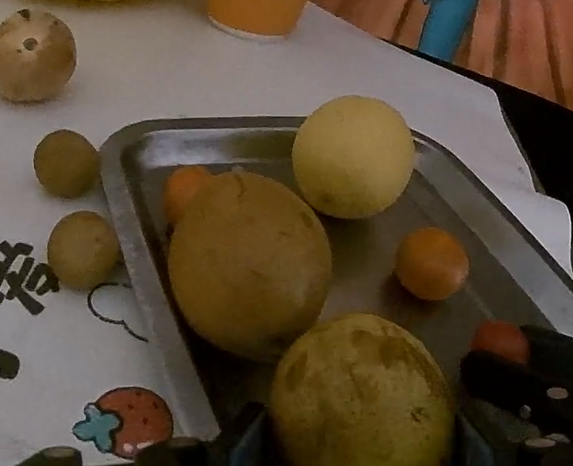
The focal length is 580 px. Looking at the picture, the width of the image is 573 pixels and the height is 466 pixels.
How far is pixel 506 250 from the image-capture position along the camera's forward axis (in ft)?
0.93

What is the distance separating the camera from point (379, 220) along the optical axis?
0.28 metres

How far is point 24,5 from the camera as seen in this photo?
14.39 inches

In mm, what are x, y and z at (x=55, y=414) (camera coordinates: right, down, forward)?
(-72, 53, 158)

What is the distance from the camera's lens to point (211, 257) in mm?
177

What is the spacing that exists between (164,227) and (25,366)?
0.09m

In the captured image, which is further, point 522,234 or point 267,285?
point 522,234

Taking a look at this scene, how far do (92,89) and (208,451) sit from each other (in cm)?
25.2

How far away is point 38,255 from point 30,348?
0.04 meters

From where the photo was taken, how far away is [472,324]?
0.793ft

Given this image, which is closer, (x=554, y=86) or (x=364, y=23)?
(x=364, y=23)

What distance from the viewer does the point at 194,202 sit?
19.1 cm

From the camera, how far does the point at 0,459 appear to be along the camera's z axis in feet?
0.46

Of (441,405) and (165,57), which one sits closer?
(441,405)

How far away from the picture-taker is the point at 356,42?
49.6 cm

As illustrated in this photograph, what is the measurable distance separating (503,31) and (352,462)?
85.3 centimetres

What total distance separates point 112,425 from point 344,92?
302 mm

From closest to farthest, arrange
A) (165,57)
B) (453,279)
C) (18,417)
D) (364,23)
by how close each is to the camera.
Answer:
(18,417)
(453,279)
(165,57)
(364,23)

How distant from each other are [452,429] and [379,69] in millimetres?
384

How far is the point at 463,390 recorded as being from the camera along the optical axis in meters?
0.21

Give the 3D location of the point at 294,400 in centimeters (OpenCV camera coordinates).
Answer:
(0.2, 4.0, 13.4)

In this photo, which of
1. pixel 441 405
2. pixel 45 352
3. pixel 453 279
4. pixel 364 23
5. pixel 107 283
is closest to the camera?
pixel 441 405

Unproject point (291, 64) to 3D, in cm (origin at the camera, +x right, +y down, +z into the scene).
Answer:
(0.1, -12.5, 41.1)
